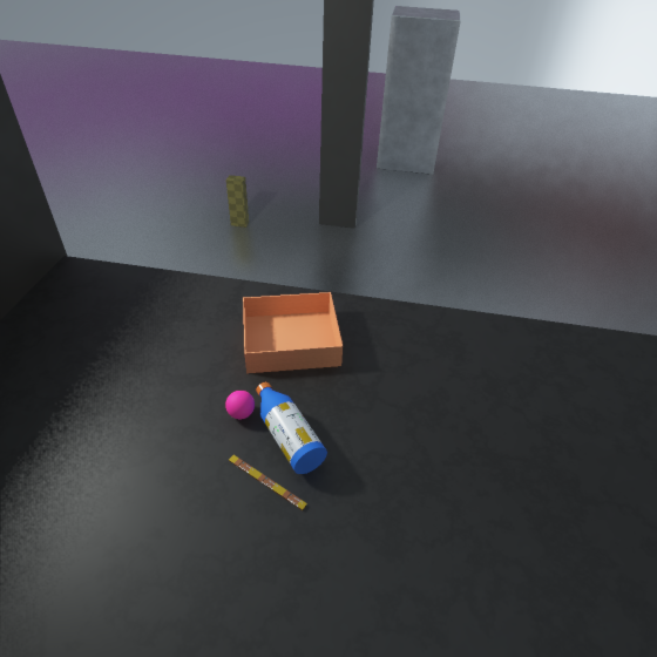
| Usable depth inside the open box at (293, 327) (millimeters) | 59 |
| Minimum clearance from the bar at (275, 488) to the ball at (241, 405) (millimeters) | 75 |
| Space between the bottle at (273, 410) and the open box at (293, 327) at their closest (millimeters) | 69 |
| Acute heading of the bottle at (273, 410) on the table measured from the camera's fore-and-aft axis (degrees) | 32 |
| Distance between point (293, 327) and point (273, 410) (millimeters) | 307 |
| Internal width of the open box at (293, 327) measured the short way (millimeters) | 184 |
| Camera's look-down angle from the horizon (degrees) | 42 |
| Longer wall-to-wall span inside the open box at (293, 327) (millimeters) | 205 |
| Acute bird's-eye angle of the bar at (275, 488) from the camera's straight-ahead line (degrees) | 57 |
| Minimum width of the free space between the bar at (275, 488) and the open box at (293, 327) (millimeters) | 211 |
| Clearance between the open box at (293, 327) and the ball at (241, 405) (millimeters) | 82 |
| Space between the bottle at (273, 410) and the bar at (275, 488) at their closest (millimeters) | 34 |
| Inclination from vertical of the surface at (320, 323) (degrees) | 90 |
